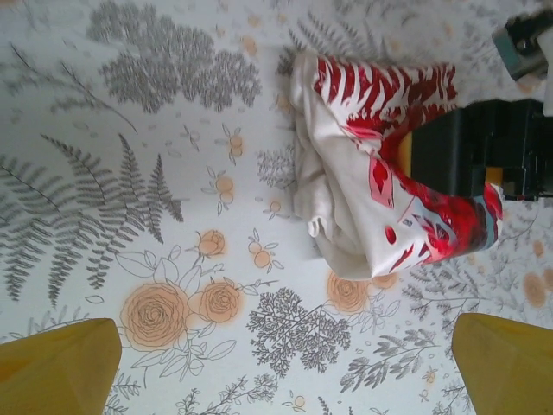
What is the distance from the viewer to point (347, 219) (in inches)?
9.28

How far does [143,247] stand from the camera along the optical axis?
0.21 metres

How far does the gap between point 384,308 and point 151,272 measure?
7.47 inches

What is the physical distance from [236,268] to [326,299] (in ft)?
0.25

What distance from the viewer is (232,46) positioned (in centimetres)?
28.1

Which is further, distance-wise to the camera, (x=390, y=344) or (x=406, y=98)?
(x=406, y=98)

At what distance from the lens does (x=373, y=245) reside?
221 mm

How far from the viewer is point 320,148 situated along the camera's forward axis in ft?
0.82

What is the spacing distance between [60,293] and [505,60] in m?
0.32

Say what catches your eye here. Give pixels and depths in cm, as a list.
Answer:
- shirt [363,173]: 24.3 cm

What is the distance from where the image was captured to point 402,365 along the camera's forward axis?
0.28 meters

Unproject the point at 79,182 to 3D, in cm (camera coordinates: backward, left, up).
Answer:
(-20.7, 12.4, 1.6)

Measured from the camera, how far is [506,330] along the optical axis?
0.257ft

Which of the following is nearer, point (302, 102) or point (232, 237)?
point (232, 237)

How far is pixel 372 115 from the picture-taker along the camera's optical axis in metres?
0.28

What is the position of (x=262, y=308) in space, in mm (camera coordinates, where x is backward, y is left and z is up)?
(-238, 12, -71)

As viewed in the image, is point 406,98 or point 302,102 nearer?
point 302,102

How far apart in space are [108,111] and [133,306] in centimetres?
12.9
